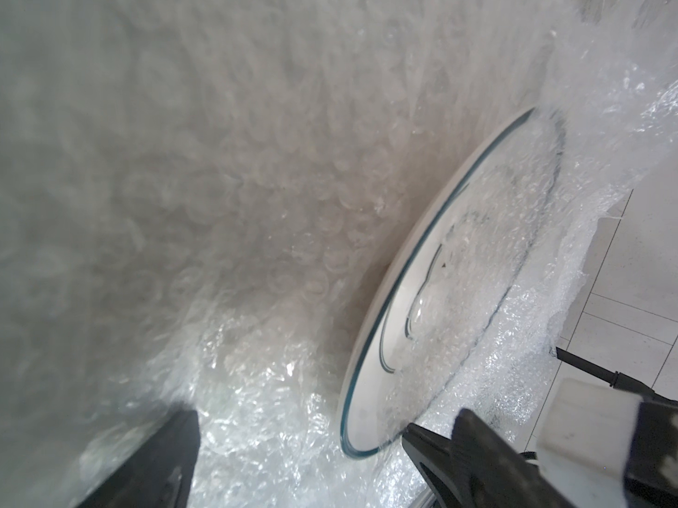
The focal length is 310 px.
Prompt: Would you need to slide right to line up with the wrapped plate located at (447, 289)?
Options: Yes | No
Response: Yes

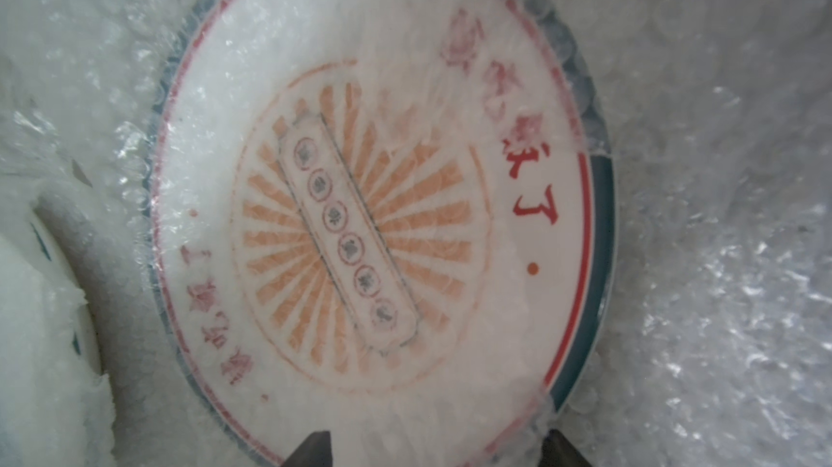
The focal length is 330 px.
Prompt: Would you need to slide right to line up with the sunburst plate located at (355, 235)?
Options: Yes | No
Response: No

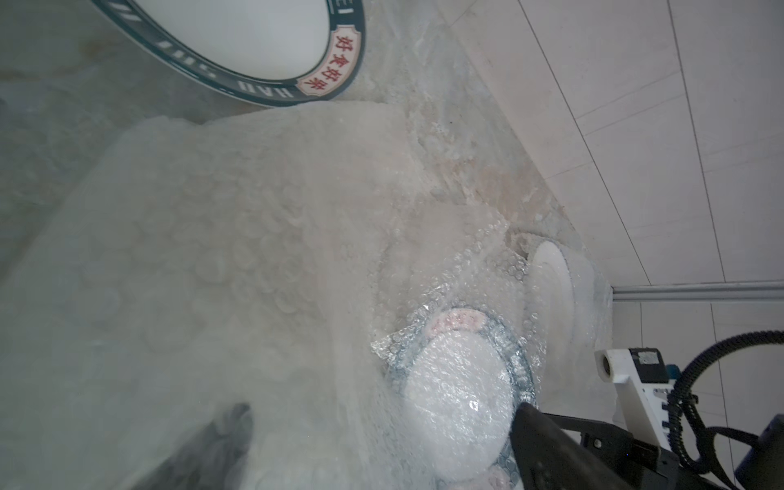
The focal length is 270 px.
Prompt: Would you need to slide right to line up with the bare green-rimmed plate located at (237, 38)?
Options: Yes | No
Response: No

